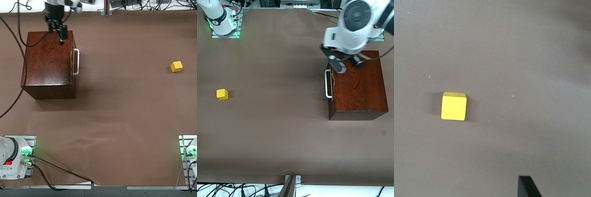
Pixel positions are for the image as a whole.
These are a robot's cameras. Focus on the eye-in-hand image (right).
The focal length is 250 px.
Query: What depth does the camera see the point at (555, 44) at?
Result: Approx. 56.7cm.
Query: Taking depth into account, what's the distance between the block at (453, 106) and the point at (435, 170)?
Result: Approx. 18.3cm.
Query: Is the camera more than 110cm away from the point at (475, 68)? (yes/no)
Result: No.
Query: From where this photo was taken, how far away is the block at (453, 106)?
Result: Approx. 51.9cm.
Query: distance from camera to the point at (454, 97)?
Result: Approx. 51.8cm.
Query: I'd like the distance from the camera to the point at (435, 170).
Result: Approx. 59.5cm.
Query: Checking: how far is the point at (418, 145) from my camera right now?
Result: Approx. 57.8cm.
